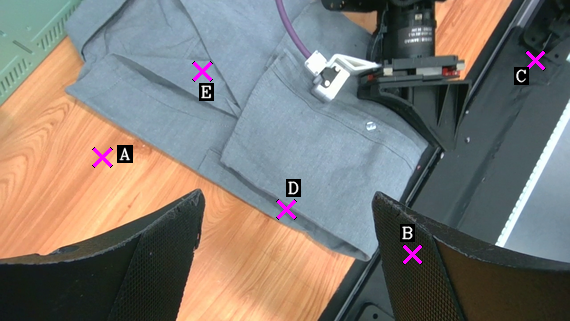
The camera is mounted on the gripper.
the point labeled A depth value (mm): 327
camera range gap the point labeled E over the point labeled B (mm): 252
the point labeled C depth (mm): 406
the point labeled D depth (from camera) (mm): 336
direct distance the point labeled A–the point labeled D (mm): 219
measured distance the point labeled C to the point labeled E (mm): 459
